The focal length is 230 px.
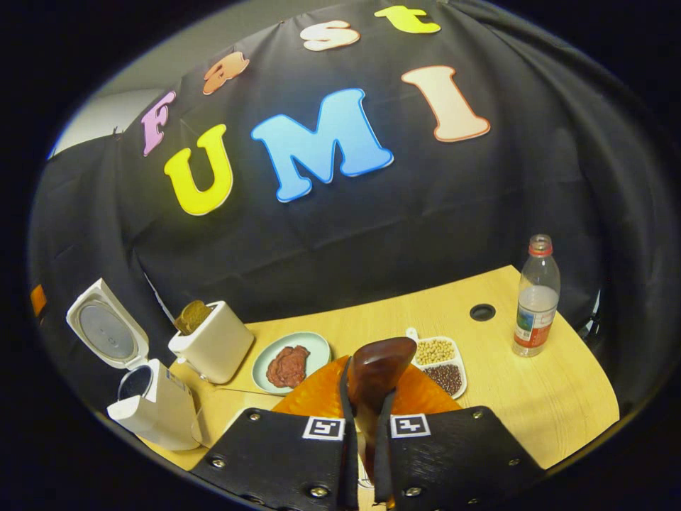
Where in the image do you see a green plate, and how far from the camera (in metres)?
[316,344], 0.478 metres

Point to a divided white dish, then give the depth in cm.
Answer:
[455, 362], 29.5 cm

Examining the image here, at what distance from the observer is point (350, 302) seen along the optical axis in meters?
0.684

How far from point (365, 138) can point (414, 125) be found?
131 mm

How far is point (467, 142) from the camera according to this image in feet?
1.458

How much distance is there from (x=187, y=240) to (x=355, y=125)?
0.707m

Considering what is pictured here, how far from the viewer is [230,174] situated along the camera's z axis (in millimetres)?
594

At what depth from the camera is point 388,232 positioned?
57.9cm

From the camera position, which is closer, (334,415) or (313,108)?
(334,415)

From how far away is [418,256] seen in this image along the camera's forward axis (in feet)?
1.933

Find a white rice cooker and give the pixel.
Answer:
(153, 408)

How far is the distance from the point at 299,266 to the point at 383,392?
600 millimetres

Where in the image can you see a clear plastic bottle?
(536, 298)

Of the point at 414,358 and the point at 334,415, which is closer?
the point at 334,415

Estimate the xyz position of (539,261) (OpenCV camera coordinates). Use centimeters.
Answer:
(22.8, 0.6, 18.7)

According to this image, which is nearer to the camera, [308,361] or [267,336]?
[308,361]

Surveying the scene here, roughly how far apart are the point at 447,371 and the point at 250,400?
0.410m

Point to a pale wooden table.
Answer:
(547, 397)

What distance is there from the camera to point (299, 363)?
42.8 centimetres

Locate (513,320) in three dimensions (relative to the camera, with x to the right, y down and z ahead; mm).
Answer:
(323, 139, 319)

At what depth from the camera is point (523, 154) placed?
402mm

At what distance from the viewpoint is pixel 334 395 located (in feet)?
0.287

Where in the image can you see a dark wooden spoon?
[377,365]
